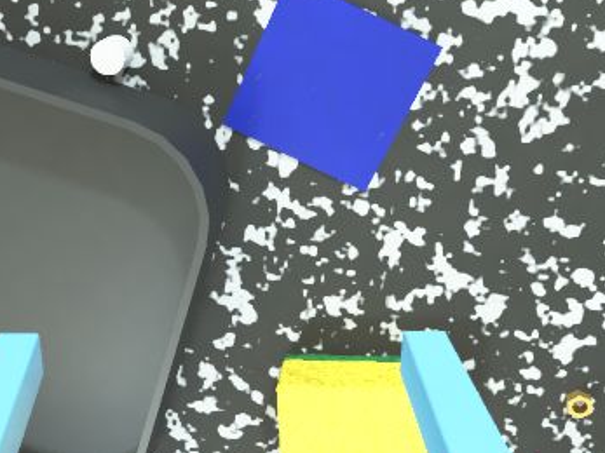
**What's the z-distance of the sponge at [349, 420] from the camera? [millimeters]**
478 millimetres

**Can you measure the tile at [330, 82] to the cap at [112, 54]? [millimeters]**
115 millimetres

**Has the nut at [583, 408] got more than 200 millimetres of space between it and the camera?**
yes

